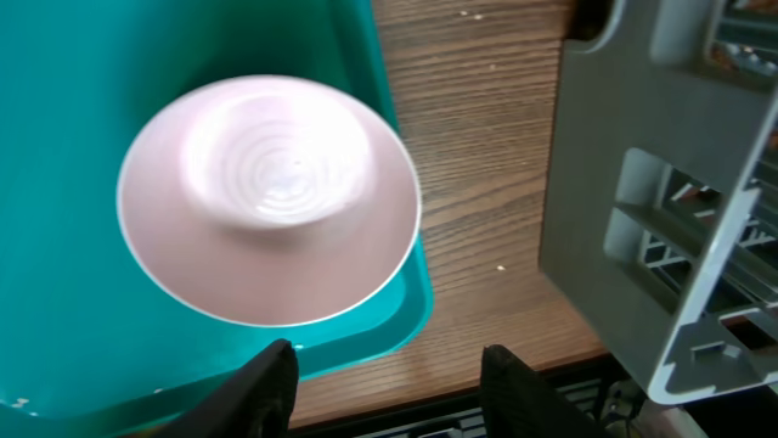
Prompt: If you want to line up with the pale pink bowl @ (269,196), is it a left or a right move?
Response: left

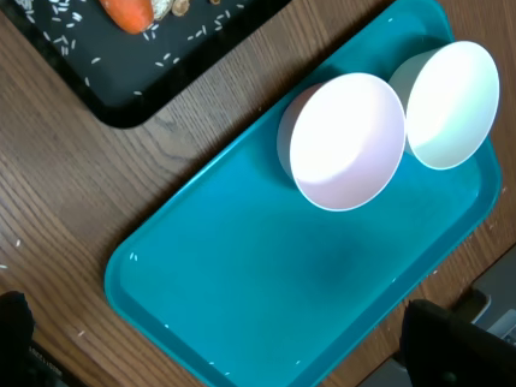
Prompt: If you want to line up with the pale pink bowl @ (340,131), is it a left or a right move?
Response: right

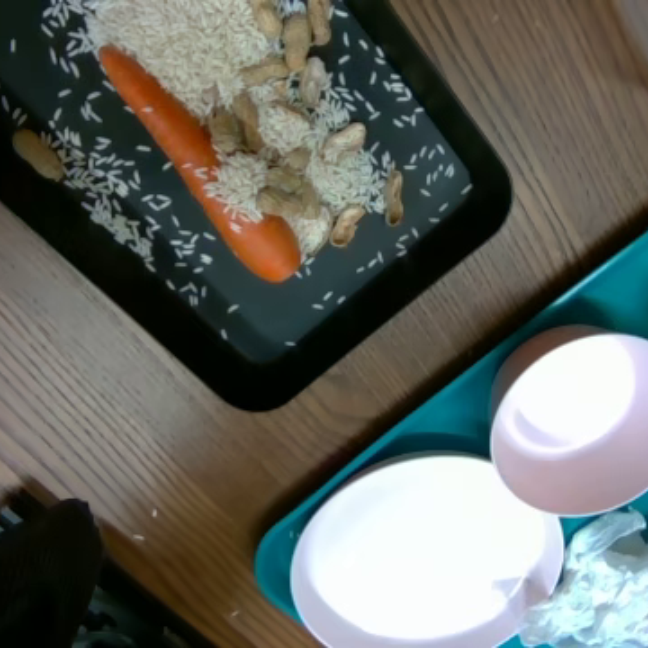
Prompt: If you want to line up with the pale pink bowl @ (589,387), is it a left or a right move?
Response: right

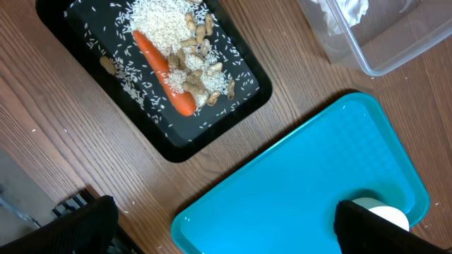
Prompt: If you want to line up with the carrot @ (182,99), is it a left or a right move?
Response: left

